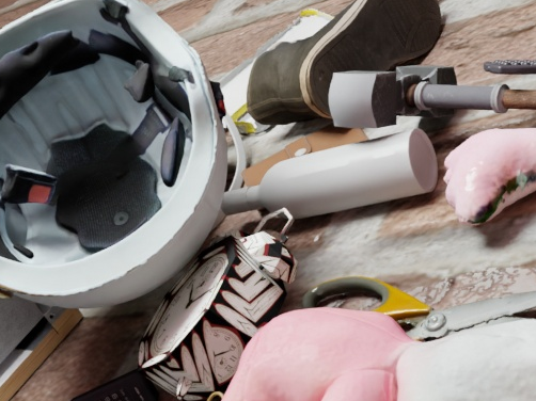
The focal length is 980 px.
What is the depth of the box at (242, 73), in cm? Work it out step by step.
Edges: (313, 8), (241, 134)
Physical span: about 16.4 cm
Span in the image = sqrt((313 - 241)^2 + (134 - 8)^2) = 145 px
Depth = focal length * physical span / span in the image = 980 * 16.4 / 145 = 110.8 cm
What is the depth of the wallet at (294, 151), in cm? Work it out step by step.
Edges: (243, 179), (363, 130)
Physical span: about 12.1 cm
Span in the image = sqrt((363 - 243)^2 + (179 - 130)^2) = 130 px
Depth = focal length * physical span / span in the image = 980 * 12.1 / 130 = 91.2 cm
